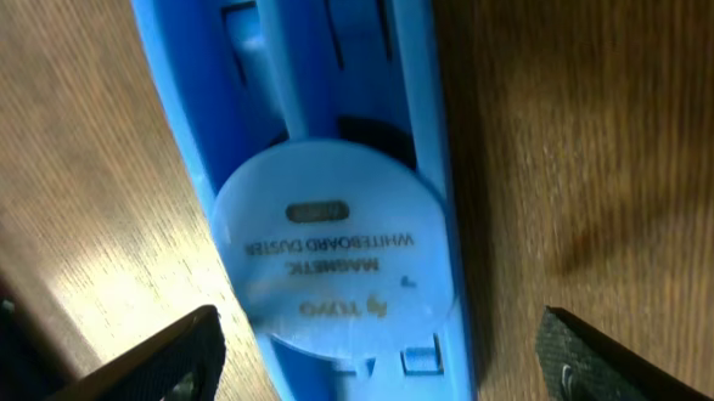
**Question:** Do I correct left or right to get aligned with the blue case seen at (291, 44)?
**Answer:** left

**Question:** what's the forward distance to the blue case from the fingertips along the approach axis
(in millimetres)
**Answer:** 8

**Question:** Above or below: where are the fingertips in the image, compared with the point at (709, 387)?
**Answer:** above

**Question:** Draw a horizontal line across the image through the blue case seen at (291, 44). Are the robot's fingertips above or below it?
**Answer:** below

